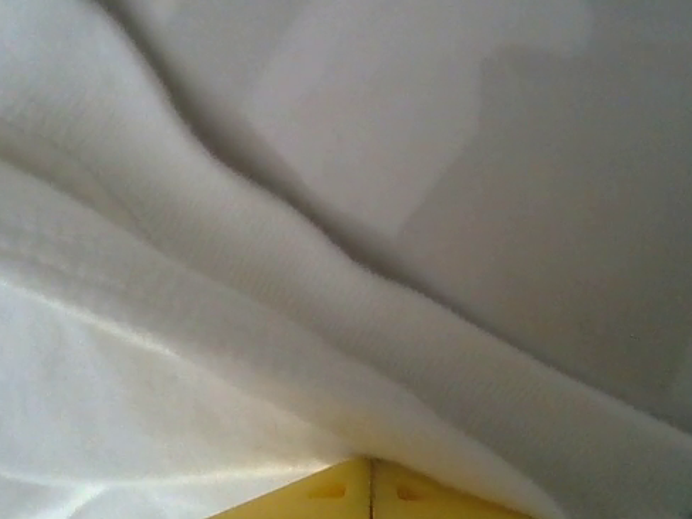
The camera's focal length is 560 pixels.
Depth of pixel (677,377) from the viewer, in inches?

2.7 in

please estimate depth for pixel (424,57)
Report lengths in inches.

2.7 in

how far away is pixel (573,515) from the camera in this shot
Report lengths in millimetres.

79 mm

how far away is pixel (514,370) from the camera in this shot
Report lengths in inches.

3.1 in

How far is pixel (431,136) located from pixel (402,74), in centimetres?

0.8 cm

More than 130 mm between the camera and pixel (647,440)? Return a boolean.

False

